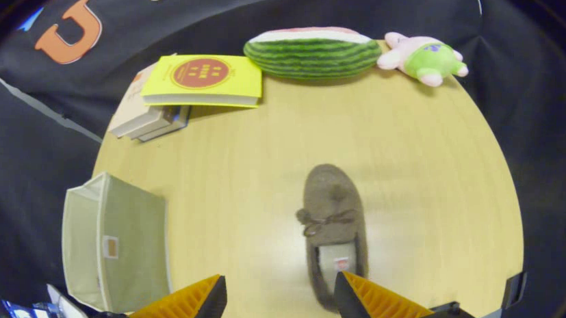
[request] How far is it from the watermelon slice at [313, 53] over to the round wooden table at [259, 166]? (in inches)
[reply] 10.7
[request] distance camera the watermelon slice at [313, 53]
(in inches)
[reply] 15.1
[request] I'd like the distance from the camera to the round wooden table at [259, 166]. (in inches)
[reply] 16.4
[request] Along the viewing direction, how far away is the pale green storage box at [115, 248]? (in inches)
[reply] 10.2
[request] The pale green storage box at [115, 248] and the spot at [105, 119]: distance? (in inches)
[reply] 35.0
